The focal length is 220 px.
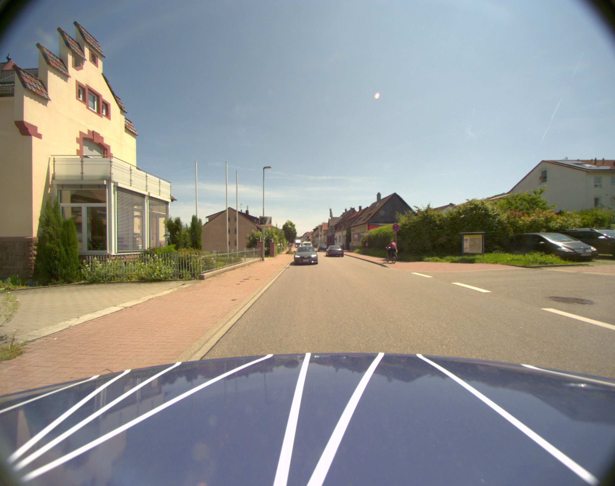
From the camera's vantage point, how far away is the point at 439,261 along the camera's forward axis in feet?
46.3

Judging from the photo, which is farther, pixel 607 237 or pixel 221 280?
pixel 607 237

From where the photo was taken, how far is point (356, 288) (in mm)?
7633

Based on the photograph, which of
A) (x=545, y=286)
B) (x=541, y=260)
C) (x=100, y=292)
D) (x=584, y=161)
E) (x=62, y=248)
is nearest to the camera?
(x=545, y=286)

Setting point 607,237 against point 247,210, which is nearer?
point 607,237

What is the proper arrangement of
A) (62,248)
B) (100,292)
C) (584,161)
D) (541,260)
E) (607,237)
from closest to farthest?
(100,292), (62,248), (541,260), (607,237), (584,161)

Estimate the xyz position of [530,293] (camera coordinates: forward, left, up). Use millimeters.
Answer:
(6459, -6630, -1426)

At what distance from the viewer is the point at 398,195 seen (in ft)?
114

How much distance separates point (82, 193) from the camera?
10.6 metres

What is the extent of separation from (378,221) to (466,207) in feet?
66.0

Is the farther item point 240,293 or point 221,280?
point 221,280

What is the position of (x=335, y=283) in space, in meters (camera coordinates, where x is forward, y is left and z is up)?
(8.85, -1.08, -1.56)

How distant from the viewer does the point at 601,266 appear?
10.3m

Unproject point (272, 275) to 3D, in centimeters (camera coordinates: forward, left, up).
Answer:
(1118, 190, -156)

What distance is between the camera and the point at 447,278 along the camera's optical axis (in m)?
9.43

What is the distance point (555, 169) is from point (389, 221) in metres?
25.7

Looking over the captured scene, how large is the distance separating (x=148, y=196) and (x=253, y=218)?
40.3 meters

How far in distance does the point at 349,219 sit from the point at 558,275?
40.6m

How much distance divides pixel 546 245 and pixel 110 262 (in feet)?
75.0

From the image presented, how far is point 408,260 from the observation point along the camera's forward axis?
52.2ft

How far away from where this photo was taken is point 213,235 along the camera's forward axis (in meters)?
50.7

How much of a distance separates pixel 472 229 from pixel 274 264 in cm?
1421

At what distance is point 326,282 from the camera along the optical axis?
922 cm
